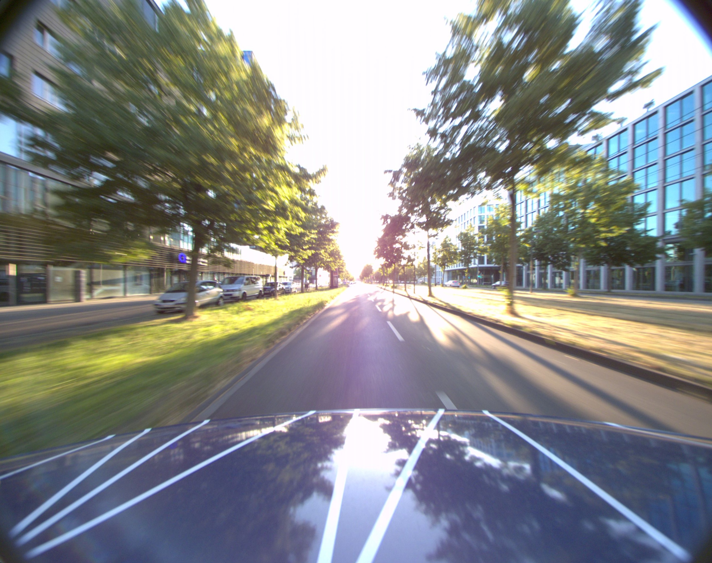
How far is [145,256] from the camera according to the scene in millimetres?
5860

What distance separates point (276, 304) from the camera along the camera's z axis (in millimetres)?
16019

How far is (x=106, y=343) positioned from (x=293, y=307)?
26.6 ft

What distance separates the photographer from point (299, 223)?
925 centimetres

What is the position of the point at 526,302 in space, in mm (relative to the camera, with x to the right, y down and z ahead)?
(10265, 1110, 15150)

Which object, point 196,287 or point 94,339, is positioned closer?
point 94,339

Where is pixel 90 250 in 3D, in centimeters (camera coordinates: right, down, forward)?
(-616, -78, 576)

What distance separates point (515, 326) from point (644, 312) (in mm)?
8330

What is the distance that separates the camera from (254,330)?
7.80m

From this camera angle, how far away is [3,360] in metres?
5.01

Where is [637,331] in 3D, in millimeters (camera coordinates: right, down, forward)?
(7917, 1332, 7061)

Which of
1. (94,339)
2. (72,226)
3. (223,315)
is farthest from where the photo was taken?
(223,315)

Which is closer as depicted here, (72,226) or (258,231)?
(72,226)

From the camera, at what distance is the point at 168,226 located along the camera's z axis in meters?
8.92

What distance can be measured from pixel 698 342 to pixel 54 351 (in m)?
14.9

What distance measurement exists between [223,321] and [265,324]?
2396 mm

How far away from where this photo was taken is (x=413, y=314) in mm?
11466

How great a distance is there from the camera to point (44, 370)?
15.2 ft

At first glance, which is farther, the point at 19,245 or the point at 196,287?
the point at 19,245

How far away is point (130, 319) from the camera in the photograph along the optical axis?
1146 centimetres

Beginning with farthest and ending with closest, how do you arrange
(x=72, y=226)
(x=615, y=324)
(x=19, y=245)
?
(x=19, y=245), (x=615, y=324), (x=72, y=226)

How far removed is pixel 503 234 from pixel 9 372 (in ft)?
104

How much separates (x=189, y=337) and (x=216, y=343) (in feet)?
5.20
